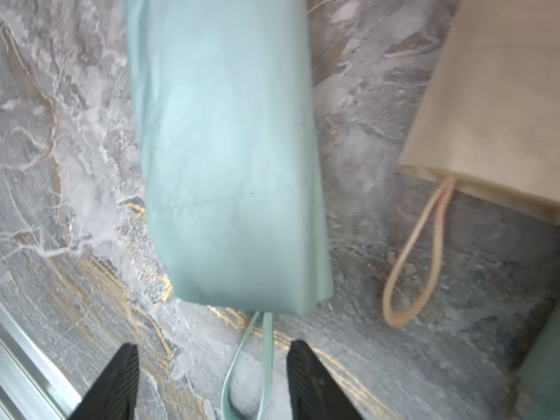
Input: Distance of pixel (300, 382) from the lens?
(A) 4 inches
(B) 11 inches
(C) 5 inches
(D) 8 inches
Output: A
Input: Is the gap between the camera and pixel (58, 389) smaller than 3.1 inches?
(A) No
(B) Yes
Output: A
Input: Work out how far pixel (394, 340) is from the camera's viewpoint.
(A) 3 inches
(B) 6 inches
(C) 1 inch
Output: B
Input: Would pixel (119, 338) be farther from the viewpoint than pixel (199, 116)?
(A) No
(B) Yes
Output: B
Input: Depth reading at pixel (176, 310)?
(A) 6 inches
(B) 12 inches
(C) 3 inches
Output: A
Input: How far do you reckon pixel (394, 340) is from pixel (58, 389)?
(A) 10 inches
(B) 7 inches
Output: B
